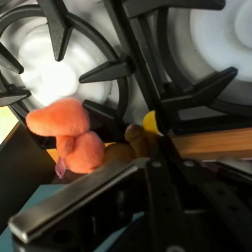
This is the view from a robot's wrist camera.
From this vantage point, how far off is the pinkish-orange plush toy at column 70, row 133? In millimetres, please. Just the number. 177
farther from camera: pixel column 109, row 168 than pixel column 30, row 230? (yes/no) Yes
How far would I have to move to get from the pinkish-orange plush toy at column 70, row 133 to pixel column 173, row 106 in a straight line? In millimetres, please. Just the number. 73
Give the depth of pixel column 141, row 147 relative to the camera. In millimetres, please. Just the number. 175
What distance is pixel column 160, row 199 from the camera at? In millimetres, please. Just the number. 93
